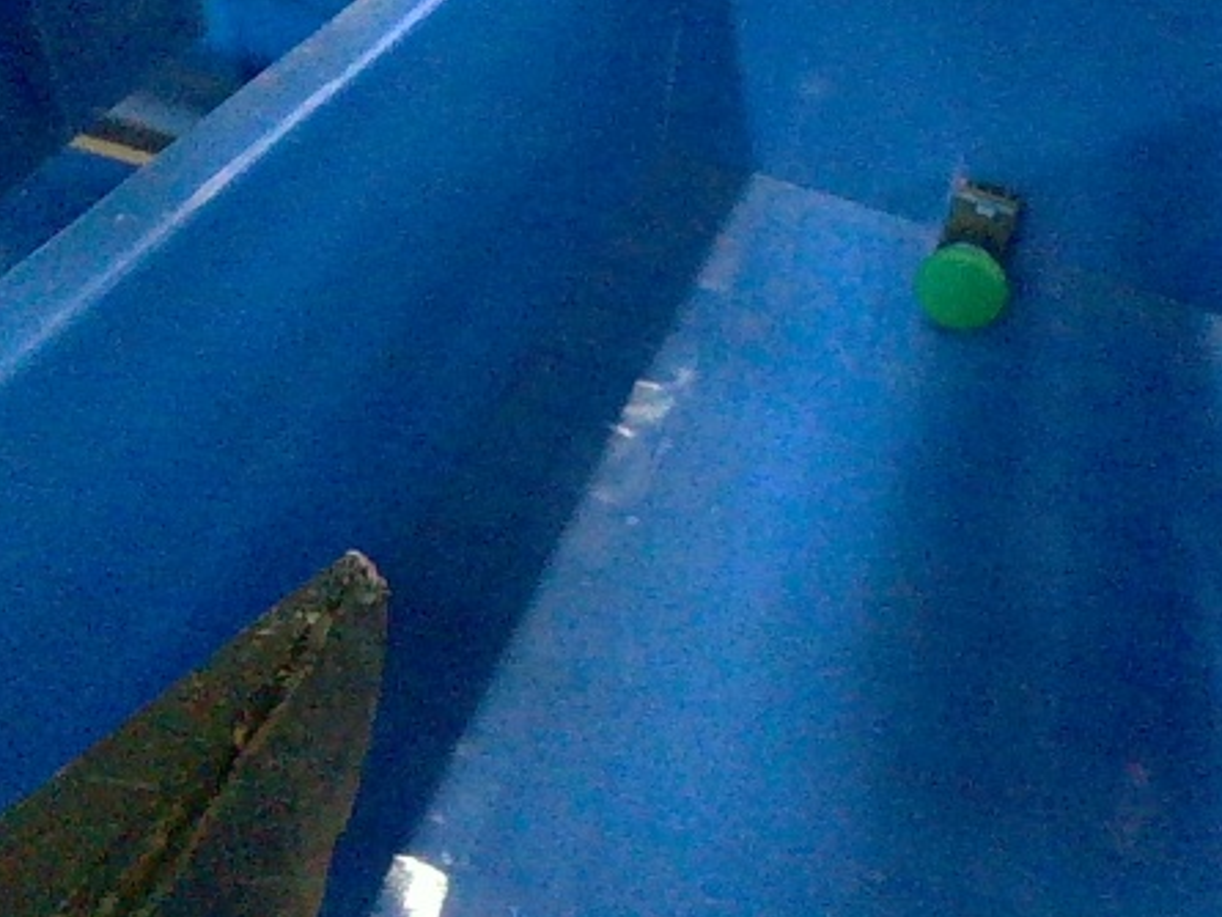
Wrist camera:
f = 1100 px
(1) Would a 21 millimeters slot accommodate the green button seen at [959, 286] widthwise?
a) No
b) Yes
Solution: a) No
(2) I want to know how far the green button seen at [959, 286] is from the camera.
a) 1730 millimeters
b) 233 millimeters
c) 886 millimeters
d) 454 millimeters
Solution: d) 454 millimeters
